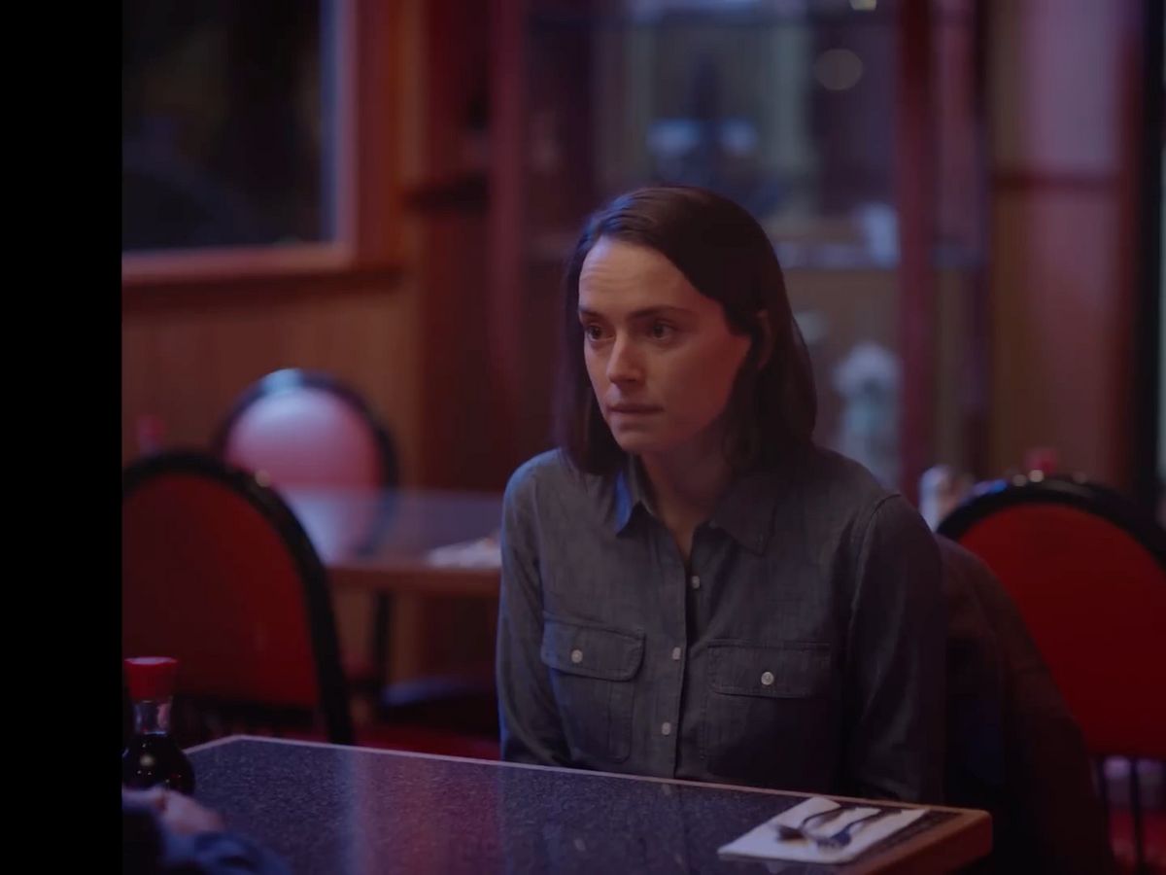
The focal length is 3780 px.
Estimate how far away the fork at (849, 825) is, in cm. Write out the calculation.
Opposite edges: (819, 843), (876, 807)
True size ≈ 5.5 cm
Size in pixels = √((876 - 819)² + (843 - 807)²) = 67 px
Distance = focal length × true size / size in pixels = 3780 × 5.5 / 67 = 310.3 cm
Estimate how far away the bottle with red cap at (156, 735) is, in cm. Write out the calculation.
Opposite edges: (160, 657), (159, 787)
True size ≈ 11.3 cm
Size in pixels = √((160 - 159)² + (787 - 657)²) = 130 px
Distance = focal length × true size / size in pixels = 3780 × 11.3 / 130 = 328.6 cm
